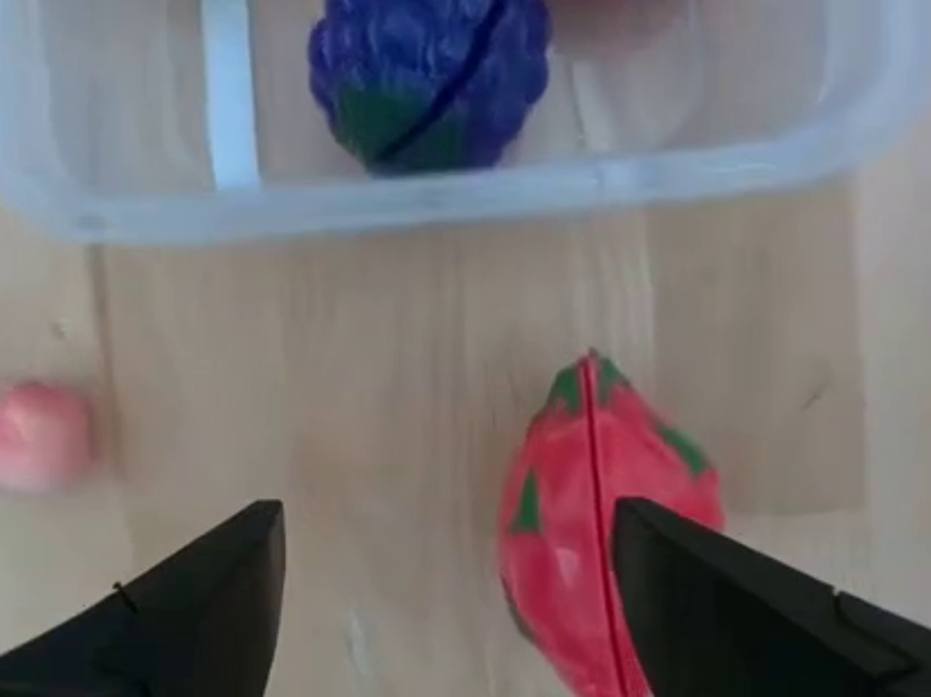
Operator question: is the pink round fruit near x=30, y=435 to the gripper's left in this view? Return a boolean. true
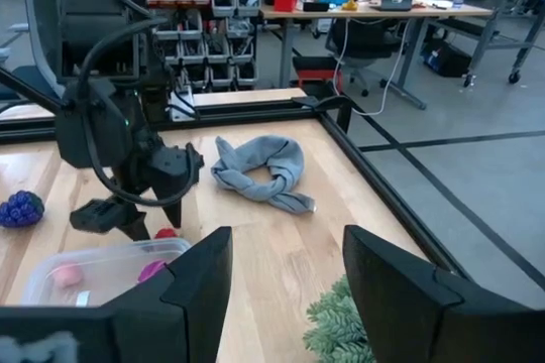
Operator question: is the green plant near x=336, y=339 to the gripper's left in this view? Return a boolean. false
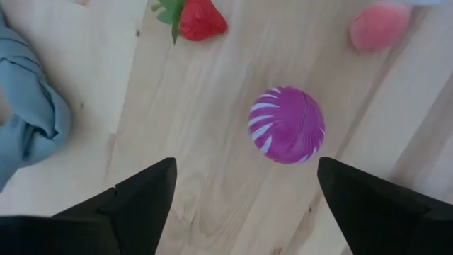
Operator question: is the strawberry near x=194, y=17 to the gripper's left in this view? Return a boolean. true
